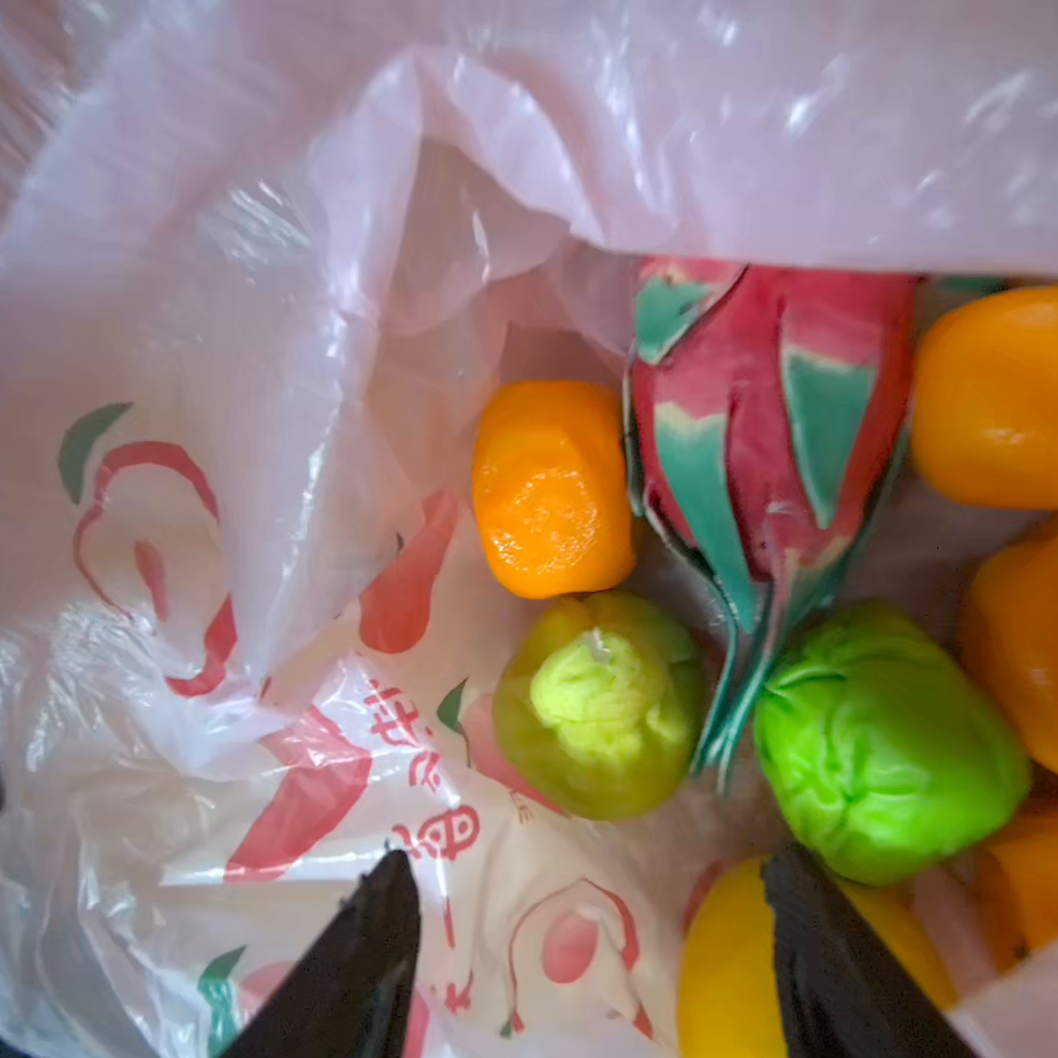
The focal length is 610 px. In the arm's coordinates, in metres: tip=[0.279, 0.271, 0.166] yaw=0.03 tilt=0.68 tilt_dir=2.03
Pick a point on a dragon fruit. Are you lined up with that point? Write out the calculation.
Dragon fruit: at (766, 424)
Where the gripper would land if lowered vertically: (697, 745)
Error right in the image ≈ 0.027 m
Error up in the image ≈ 0.085 m
Image right, in the arm's axes = (cos(yaw), sin(yaw)) = (cos(0.03), sin(0.03)) = (1.000, 0.030)
Image up, in the arm's axes = (-sin(yaw), cos(yaw)) = (-0.030, 1.000)
Move = error right × image right + error up × image up = 0.027 × (1.000, 0.030) + 0.085 × (-0.030, 1.000) = (0.024, 0.086) m
Goal = tip + move = (0.279, 0.271) + (0.024, 0.086) = (0.303, 0.357) m
Distance to move = √(0.024² + 0.086²) = 0.089 m
Lined up (within 0.02 m)? 0.089 ≥ 0.02, so no
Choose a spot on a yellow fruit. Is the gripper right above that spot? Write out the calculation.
Yellow fruit: at (720, 966)
Where the gripper would land if lowered vertically: (697, 745)
Error right in the image ≈ 0.006 m
Error up in the image ≈ -0.054 m
Image right, in the arm's axes = (cos(yaw), sin(yaw)) = (cos(0.03), sin(0.03)) = (1.000, 0.030)
Image up, in the arm's axes = (-sin(yaw), cos(yaw)) = (-0.030, 1.000)
Move = error right × image right + error up × image up = 0.006 × (1.000, 0.030) + (-0.054) × (-0.030, 1.000) = (0.008, -0.054) m
Goal = tip + move = (0.279, 0.271) + (0.008, -0.054) = (0.287, 0.217) m
Distance to move = √(0.008² + (-0.054)²) = 0.055 m
Lined up (within 0.02 m)? 0.055 ≥ 0.02, so no
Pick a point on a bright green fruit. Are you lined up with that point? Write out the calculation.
Bright green fruit: at (889, 749)
Where the gripper would land if lowered vertically: (697, 745)
Error right in the image ≈ 0.053 m
Error up in the image ≈ 0.005 m
Image right, in the arm's axes = (cos(yaw), sin(yaw)) = (cos(0.03), sin(0.03)) = (1.000, 0.030)
Image up, in the arm's axes = (-sin(yaw), cos(yaw)) = (-0.030, 1.000)
Move = error right × image right + error up × image up = 0.053 × (1.000, 0.030) + 0.005 × (-0.030, 1.000) = (0.053, 0.007) m
Goal = tip + move = (0.279, 0.271) + (0.053, 0.007) = (0.332, 0.278) m
Distance to move = √(0.053² + 0.007²) = 0.053 m
Lined up (within 0.02 m)? 0.053 ≥ 0.02, so no
